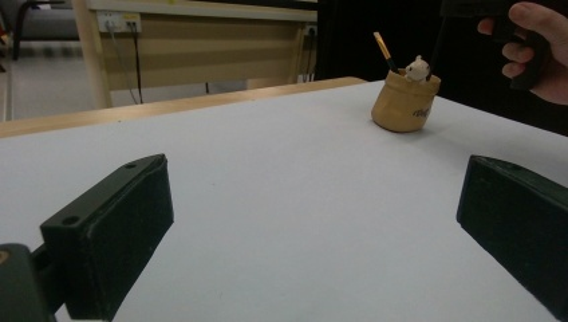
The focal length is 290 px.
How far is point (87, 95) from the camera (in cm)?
213.5
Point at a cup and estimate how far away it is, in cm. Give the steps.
Location: (403, 103)
Edge pixels: (380, 90), (429, 109)
Size in pixels = √((429 - 380)² + (109 - 90)²) = 53 px
Physical size ≈ 7.3 cm
Distance = focal length · physical size / size in pixels = 290 · 7.3 / 53 = 39.9 cm
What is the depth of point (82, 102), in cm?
202.0
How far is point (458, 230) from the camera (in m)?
0.252
